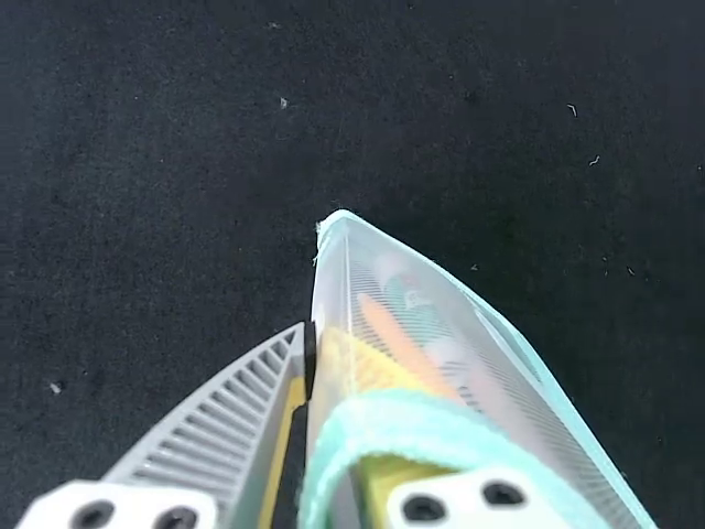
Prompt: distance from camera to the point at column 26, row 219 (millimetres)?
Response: 190

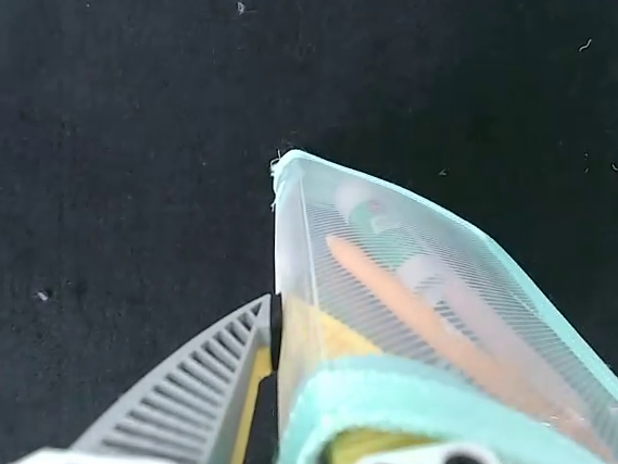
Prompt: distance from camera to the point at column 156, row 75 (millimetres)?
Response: 189

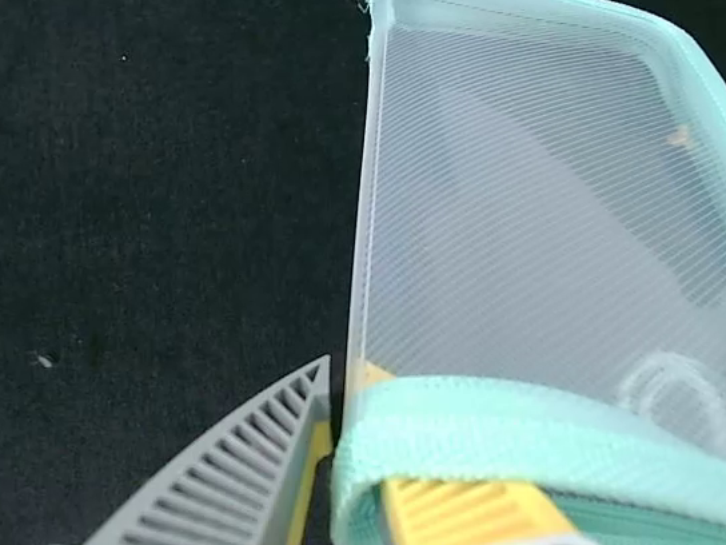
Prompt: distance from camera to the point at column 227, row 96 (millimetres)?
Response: 224

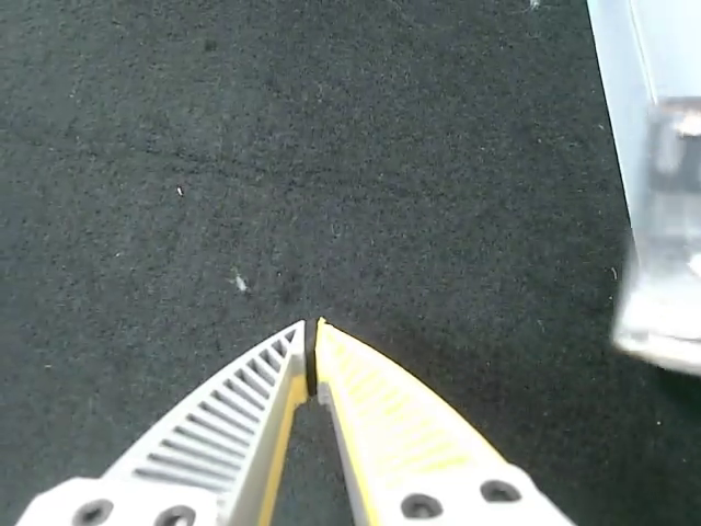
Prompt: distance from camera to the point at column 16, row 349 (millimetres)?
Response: 161

